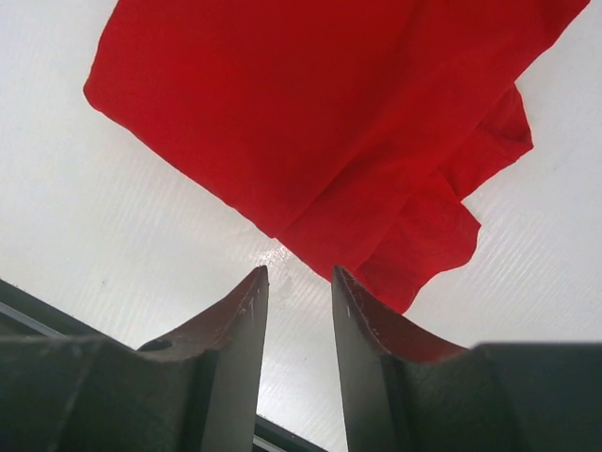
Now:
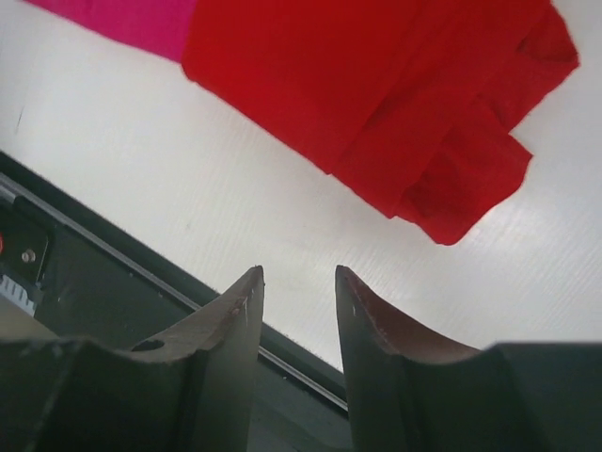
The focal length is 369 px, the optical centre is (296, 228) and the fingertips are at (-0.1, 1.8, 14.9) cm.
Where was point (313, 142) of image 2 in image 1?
[258, 207]
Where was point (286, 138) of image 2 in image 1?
[226, 198]
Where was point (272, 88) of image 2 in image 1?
[211, 147]
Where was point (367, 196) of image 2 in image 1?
[316, 267]
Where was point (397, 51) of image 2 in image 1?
[358, 123]
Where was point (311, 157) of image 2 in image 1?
[255, 221]
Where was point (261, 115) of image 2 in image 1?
[196, 174]
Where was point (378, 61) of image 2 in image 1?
[336, 131]
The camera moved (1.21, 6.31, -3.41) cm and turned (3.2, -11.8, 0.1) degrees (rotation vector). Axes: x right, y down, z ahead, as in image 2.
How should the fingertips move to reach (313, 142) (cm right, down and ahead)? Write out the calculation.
In image 1: (258, 207)
Lens distortion: small
With the camera's turn undone = (258, 207) rotated by (-3.2, 11.8, -0.1) degrees = (334, 228)
Shift in y = 228 - 142 = 86 px
Pixels from centre = 228 - 228 = 0 px
Depth = (focal length * move down - pixels from centre * move ahead) / shift = (369 * 6.31 - 0 * (-3.41)) / 86 = (2328.39 - 0) / 86 = 2328.39 / 86 = 27.1 cm
Right of the camera = (x - centre x) * depth / focal length = (313 - 296) * 27.1 / 369 = 1.2 cm
Down from the camera = (y - centre y) * depth / focal length = (142 - 228) * 27.1 / 369 = -6.3 cm
Offset = (right, down, depth) - fingertips = (1.2, -6.3, 27.1) - (-0.1, 1.8, 14.9) = (1.3, -8.1, 12.2) cm
Would closing now pinch that exact spot? no
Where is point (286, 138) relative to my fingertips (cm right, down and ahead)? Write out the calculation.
In image 1: (226, 198)
Lens distortion: small
With the camera's turn undone = (226, 198) rotated by (-3.2, 11.8, -0.1) degrees = (303, 219)
Shift in y = 219 - 138 = 81 px
Pixels from centre = 219 - 228 = -9 px
Depth = (focal length * move down - pixels from centre * move ahead) / shift = (369 * 6.31 - (-9) * (-3.41)) / 81 = (2328.39 - 30.69) / 81 = 2297.7 / 81 = 28.4 cm
Right of the camera = (x - centre x) * depth / focal length = (286 - 296) * 28.4 / 369 = -0.8 cm
Down from the camera = (y - centre y) * depth / focal length = (138 - 228) * 28.4 / 369 = -6.9 cm
Offset = (right, down, depth) - fingertips = (-0.8, -6.9, 28.4) - (-0.1, 1.8, 14.9) = (-0.7, -8.7, 13.5) cm
Would closing now pinch that exact spot? no
